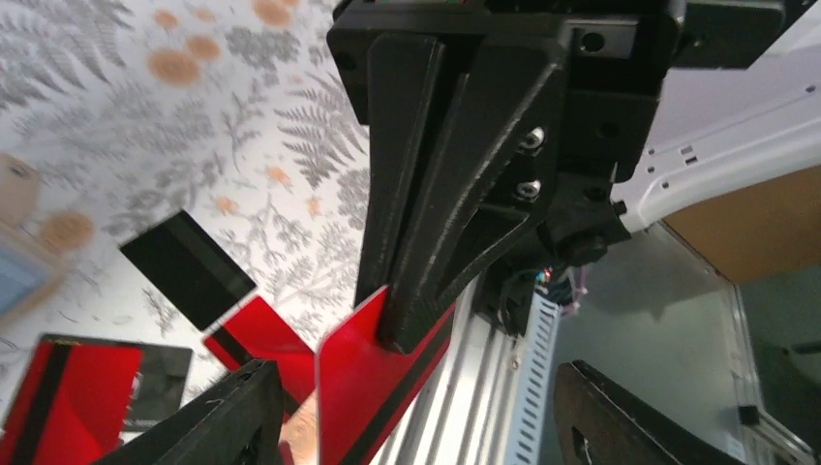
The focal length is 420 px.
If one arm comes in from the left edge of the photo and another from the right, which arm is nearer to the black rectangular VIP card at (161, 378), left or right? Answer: left
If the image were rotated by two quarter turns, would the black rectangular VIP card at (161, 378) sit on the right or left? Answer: right
